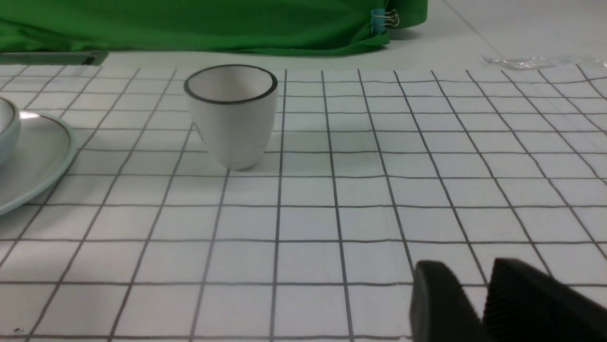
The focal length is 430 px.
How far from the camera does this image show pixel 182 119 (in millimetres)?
457

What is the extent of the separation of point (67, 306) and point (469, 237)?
0.914 ft

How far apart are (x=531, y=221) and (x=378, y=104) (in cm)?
21.6

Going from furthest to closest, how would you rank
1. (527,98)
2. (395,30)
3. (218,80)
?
(395,30)
(527,98)
(218,80)

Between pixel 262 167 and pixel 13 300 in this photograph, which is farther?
pixel 262 167

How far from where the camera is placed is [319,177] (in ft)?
1.251

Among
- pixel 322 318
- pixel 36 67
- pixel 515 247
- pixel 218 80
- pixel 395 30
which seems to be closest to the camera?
pixel 322 318

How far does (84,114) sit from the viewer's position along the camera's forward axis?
0.462 meters

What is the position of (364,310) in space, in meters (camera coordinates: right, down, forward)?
(0.033, 0.083, 0.271)

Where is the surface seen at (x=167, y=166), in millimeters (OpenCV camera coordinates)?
(-132, -11, 391)

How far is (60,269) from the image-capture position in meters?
0.294

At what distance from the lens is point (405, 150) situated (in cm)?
41.8

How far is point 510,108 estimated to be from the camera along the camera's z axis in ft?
1.601

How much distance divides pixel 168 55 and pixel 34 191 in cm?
31.9

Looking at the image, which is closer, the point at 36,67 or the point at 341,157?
the point at 341,157

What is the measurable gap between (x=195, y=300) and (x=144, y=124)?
0.787 ft

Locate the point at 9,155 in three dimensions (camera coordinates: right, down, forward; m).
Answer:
(-0.245, -0.019, 0.349)

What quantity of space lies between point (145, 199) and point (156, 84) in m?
0.222

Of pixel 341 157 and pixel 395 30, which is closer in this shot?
pixel 341 157

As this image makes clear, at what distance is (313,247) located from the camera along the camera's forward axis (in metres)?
0.313

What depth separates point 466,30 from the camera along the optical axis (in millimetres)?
701

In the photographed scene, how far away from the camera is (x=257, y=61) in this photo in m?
0.589

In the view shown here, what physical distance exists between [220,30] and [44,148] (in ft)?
0.964
